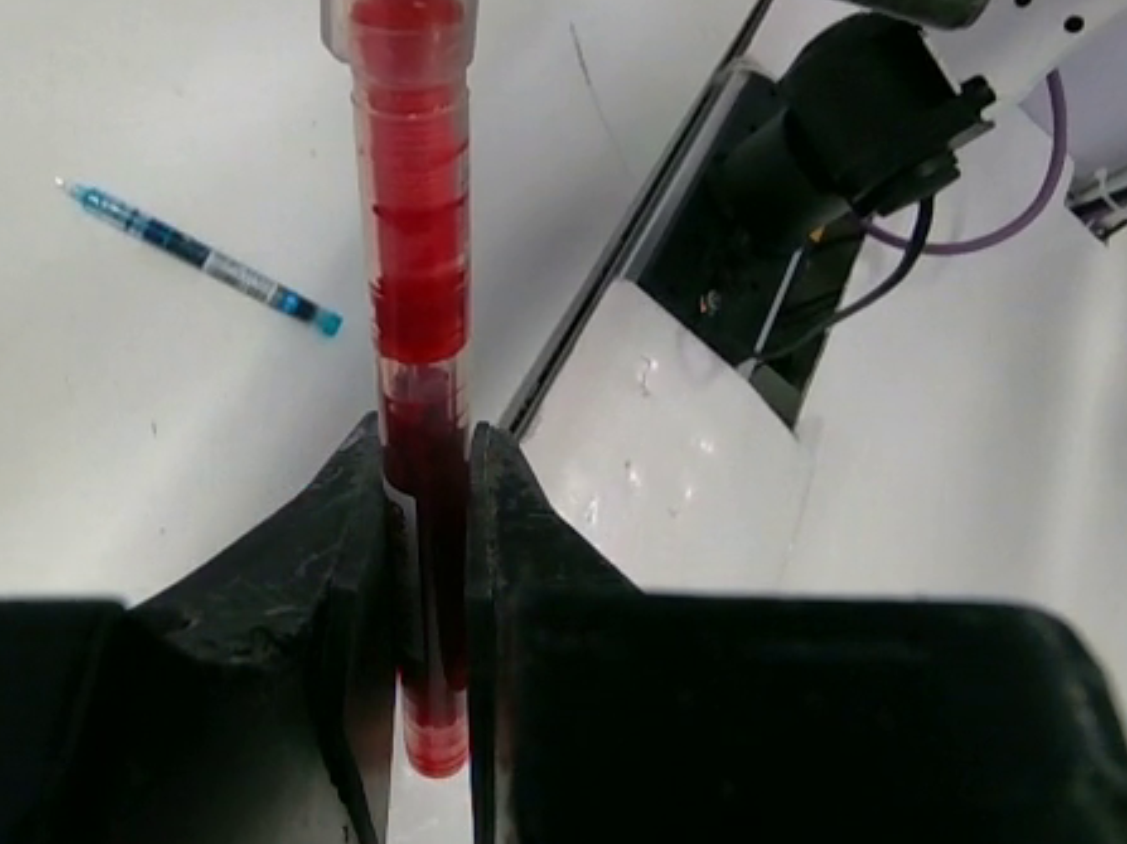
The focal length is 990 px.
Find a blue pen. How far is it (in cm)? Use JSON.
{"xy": [107, 207], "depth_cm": 38.3}
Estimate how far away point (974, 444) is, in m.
0.579
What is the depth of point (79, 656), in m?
0.033
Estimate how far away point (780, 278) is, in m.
0.540
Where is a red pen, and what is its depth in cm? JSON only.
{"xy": [424, 21], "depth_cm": 7.9}
